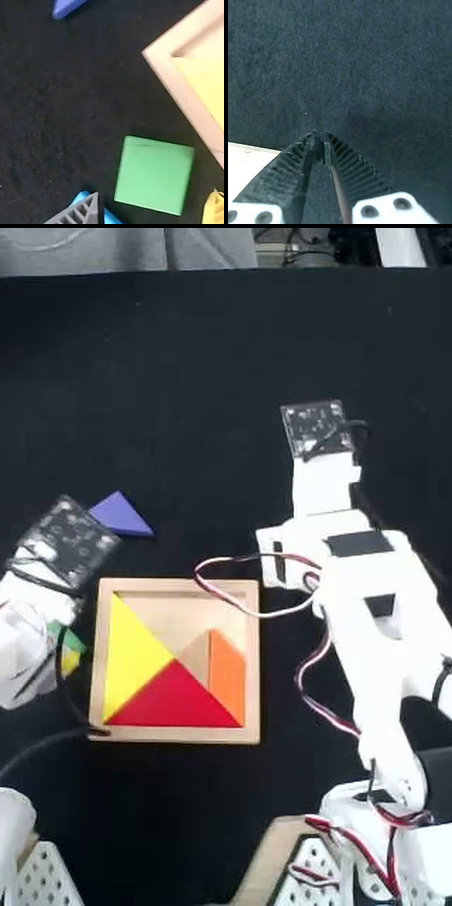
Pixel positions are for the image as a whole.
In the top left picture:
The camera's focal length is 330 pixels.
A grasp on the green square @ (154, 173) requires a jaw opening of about 3.6 cm.
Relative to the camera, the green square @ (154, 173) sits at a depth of 16.6 cm.
